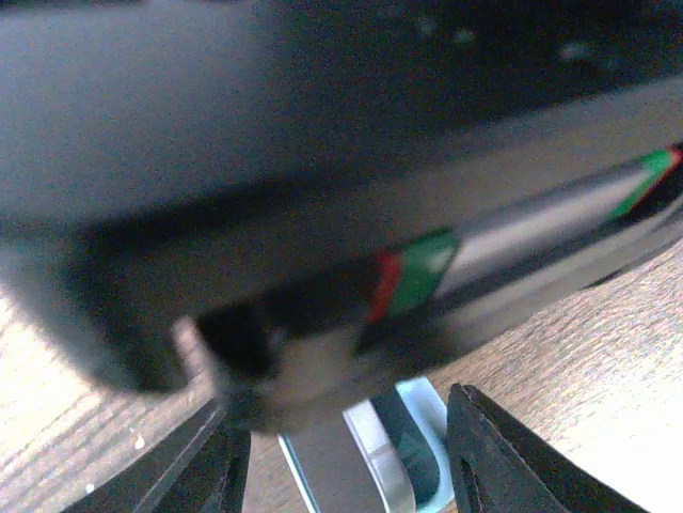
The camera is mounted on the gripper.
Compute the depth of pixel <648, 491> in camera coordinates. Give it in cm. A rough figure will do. 12
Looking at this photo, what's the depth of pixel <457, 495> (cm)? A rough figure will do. 9
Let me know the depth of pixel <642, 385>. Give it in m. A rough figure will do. 0.13
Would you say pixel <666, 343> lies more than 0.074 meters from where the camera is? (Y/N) Y
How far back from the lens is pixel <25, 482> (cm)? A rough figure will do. 20
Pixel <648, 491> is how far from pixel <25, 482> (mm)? 259
